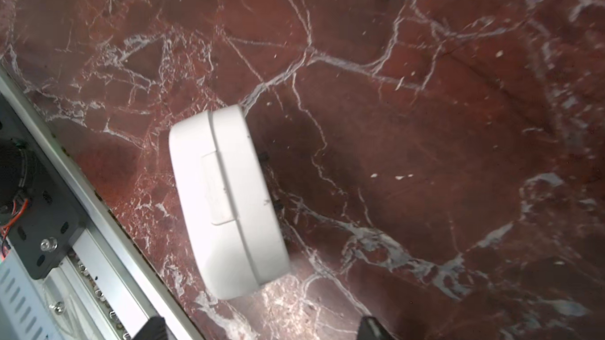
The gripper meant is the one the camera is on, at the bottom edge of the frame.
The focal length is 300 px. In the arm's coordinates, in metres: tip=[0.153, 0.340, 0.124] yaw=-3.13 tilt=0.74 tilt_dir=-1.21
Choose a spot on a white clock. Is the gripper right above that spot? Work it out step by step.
White clock: pixel (228, 202)
Going straight down, the gripper lands at: (313, 280)
Error right in the image ≈ -0.023 m
Error up in the image ≈ 0.040 m
Image right, in the arm's axes = (cos(yaw), sin(yaw)) = (cos(-3.13), sin(-3.13)) = (-1.000, -0.012)
Image up, in the arm's axes = (-sin(yaw), cos(yaw)) = (0.012, -1.000)
Move = error right × image right + error up × image up = -0.023 × (-1.000, -0.012) + 0.040 × (0.012, -1.000) = (0.023, -0.040) m
Goal = tip + move = (0.153, 0.340) + (0.023, -0.040) = (0.176, 0.300) m
Length of the move = √(0.023² + (-0.040)²) = 0.046 m
Lined up (within 0.02 m)? 0.046 ≥ 0.02, so no
